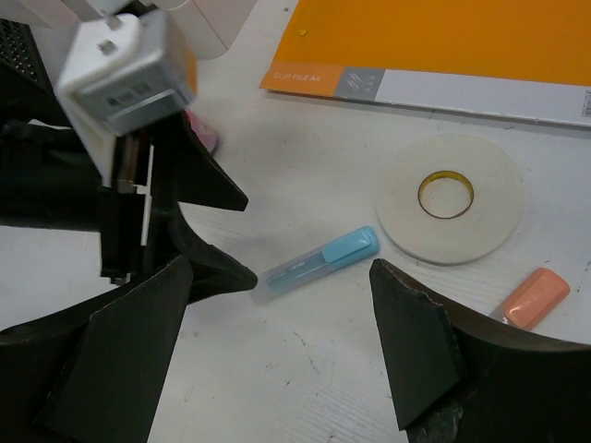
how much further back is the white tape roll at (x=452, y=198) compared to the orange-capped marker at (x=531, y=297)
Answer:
4.9 centimeters.
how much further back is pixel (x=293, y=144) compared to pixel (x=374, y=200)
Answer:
4.8 centimeters.
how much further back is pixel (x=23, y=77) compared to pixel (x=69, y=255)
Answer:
7.4 centimeters.
